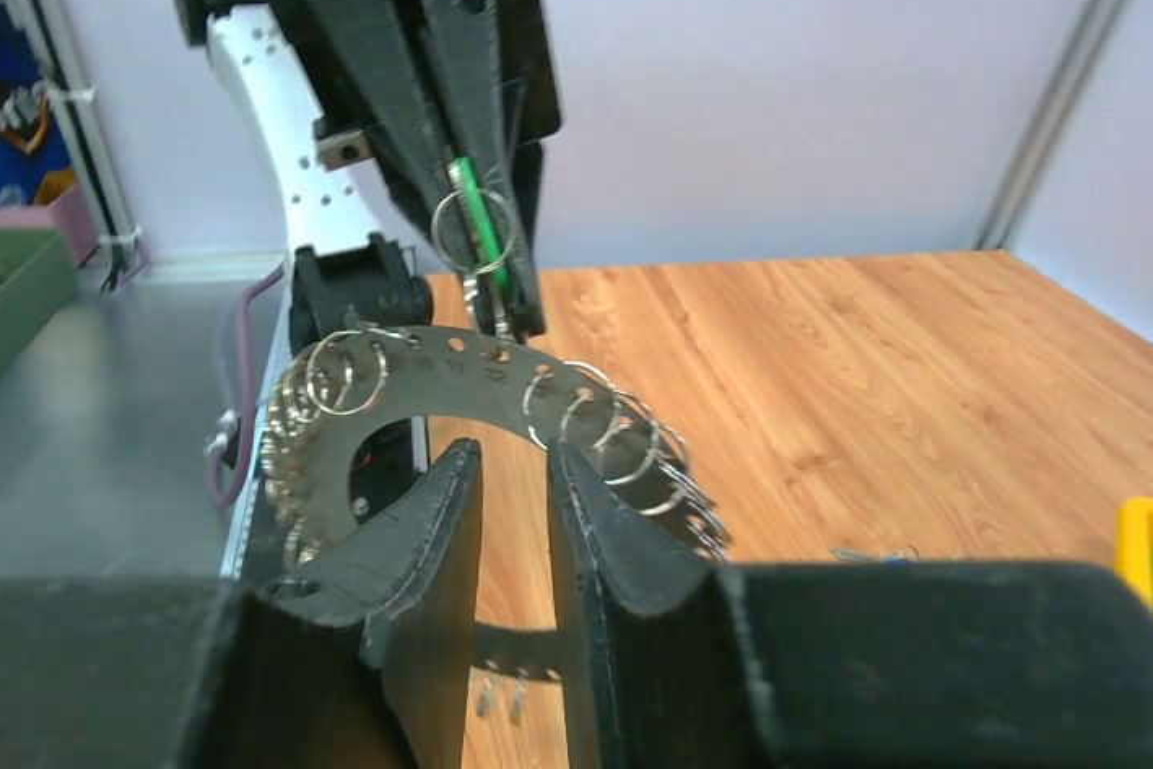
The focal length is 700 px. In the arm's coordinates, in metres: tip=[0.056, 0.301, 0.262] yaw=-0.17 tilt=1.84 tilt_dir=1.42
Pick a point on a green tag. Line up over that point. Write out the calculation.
Green tag: pixel (485, 228)
Going straight down, the gripper lands: below the picture
Error right in the picture ≈ -0.004 m
Error up in the picture ≈ 0.039 m
Picture right, in the arm's axes = (cos(yaw), sin(yaw)) = (cos(-0.17), sin(-0.17)) = (0.986, -0.169)
Picture up, in the arm's axes = (-sin(yaw), cos(yaw)) = (0.169, 0.986)
Move = error right * picture right + error up * picture up = -0.004 * (0.986, -0.169) + 0.039 * (0.169, 0.986) = (0.003, 0.039) m
Target = tip + move = (0.056, 0.301) + (0.003, 0.039) = (0.059, 0.340) m
Distance to move = sqrt(0.003^2 + 0.039^2) = 0.039 m
Already lined up (within 0.02 m)? 0.039 >= 0.02, so no
